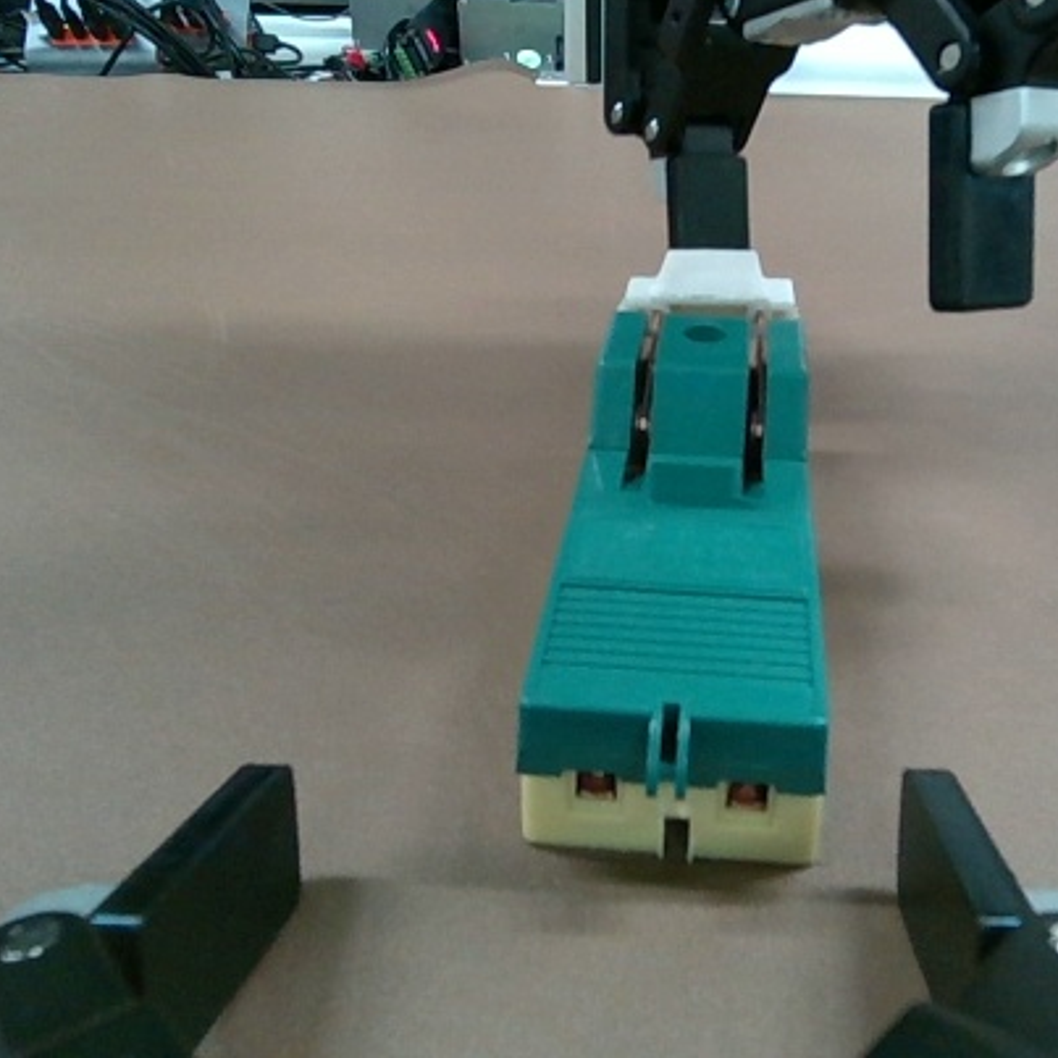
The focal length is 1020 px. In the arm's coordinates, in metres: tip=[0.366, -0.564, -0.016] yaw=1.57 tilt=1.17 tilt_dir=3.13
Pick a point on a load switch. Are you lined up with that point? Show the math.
Load switch: pixel (681, 589)
Going straight down, the gripper lands at: (600, 824)
Offset right in the image ≈ 0.013 m
Offset up in the image ≈ 0.018 m
Image right, in the arm's axes = (cos(yaw), sin(yaw)) = (cos(1.57), sin(1.57)) = (0.001, 1.000)
Image up, in the arm's axes = (-sin(yaw), cos(yaw)) = (-1.000, 0.001)
Move = offset right * image right + offset up * image up = 0.013 * (0.001, 1.000) + 0.018 * (-1.000, 0.001) = (-0.018, 0.013) m
Goal = tip + move = (0.366, -0.564) + (-0.018, 0.013) = (0.348, -0.551) m
Distance to move = sqrt((-0.018)^2 + 0.013^2) = 0.022 m
Lined up (within 0.02 m)? 0.022 >= 0.02, so no
